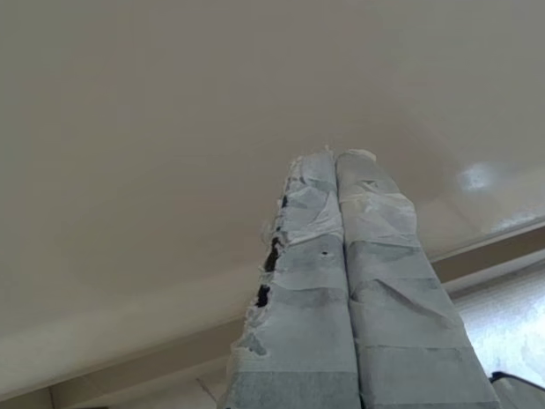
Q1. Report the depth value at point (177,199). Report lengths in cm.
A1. 21.1 cm

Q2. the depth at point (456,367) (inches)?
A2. 3.3 in

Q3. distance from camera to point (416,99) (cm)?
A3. 23.6 cm

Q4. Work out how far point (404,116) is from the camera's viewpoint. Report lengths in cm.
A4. 23.4 cm

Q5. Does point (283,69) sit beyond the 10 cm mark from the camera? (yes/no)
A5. yes

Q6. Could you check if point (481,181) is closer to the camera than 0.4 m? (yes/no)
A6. yes

